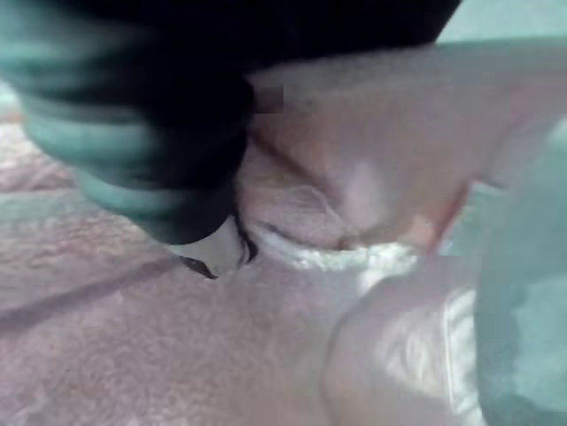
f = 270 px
I want to know how far the towel at (134, 356) is from the camera. Answer: The towel at (134, 356) has a depth from the camera of 90 mm.
Is pixel (200, 236) farther from the camera than pixel (239, 384)? Return a boolean. Answer: False
Can you tell me whether pixel (424, 256) or pixel (404, 122) is closer to the camera? Answer: For pixel (424, 256) versus pixel (404, 122), closer to the camera is pixel (404, 122).
